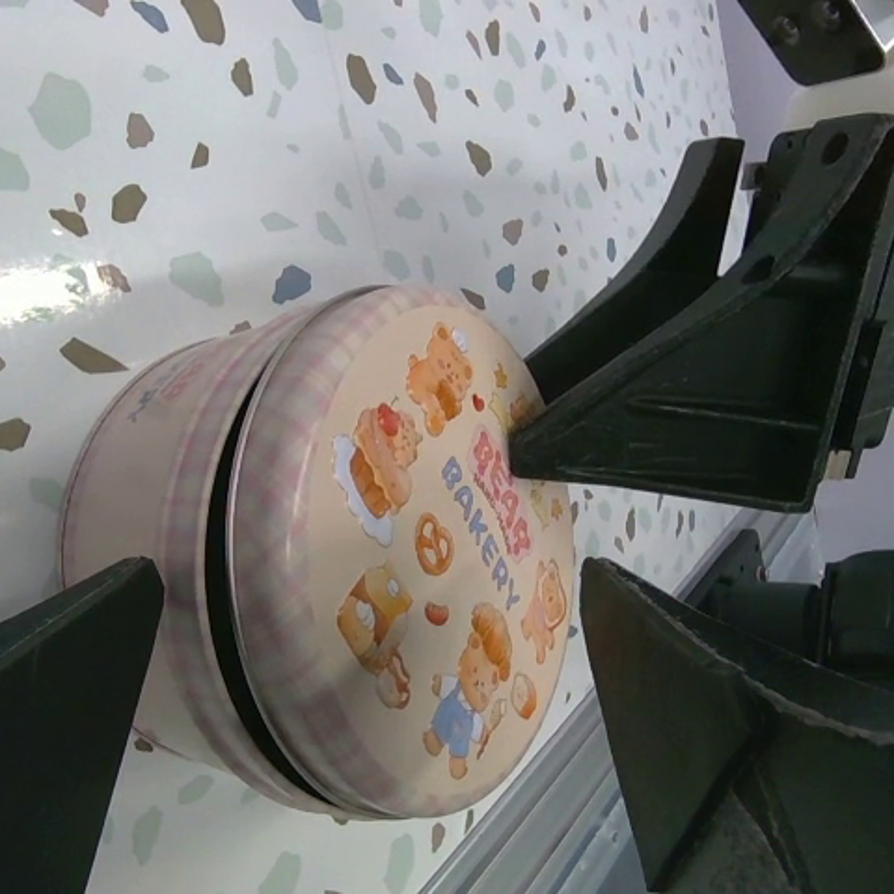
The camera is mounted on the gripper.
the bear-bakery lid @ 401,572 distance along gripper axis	0.3in
